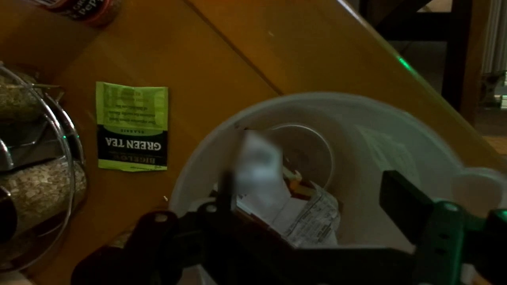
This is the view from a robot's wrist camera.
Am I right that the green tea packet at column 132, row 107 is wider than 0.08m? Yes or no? No
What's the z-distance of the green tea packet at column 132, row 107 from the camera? Roughly 0.253m
